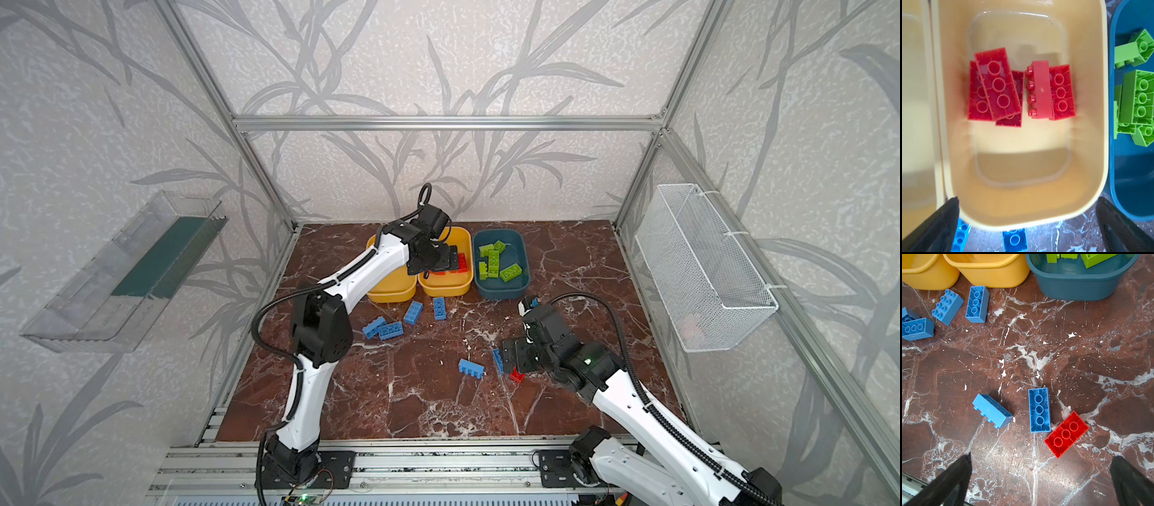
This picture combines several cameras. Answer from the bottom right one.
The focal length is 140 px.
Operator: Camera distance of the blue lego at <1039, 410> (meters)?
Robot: Somewhere near 0.230 m.
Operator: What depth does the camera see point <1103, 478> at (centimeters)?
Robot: That's 20.3 cm.
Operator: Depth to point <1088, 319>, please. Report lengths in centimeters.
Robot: Approximately 24.8 cm.
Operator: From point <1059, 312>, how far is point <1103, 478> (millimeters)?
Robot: Close to 269 mm.
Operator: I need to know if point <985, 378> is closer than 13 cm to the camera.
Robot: no
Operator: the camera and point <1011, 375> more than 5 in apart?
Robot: yes
